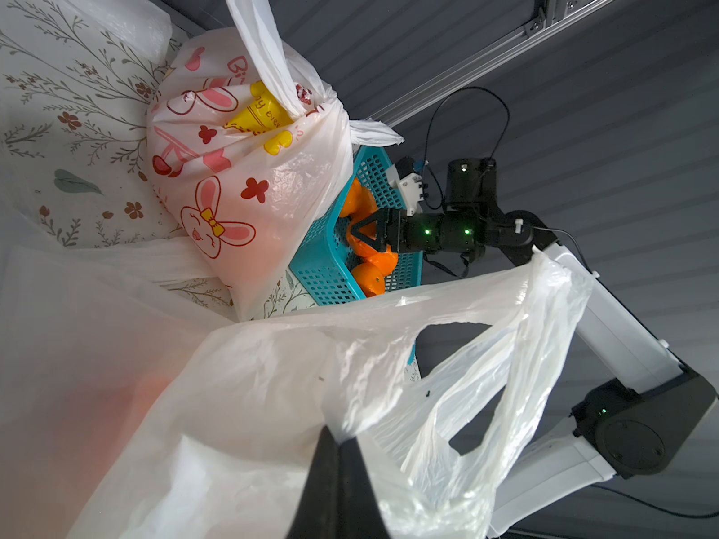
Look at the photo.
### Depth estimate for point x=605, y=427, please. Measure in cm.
37.2 cm

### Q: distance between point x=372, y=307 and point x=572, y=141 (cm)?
70.5 cm

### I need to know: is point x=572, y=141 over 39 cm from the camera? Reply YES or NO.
YES

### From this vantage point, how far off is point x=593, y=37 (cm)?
62.3 cm

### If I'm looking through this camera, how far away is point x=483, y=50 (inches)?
26.7 in

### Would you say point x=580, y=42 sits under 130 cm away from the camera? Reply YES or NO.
YES

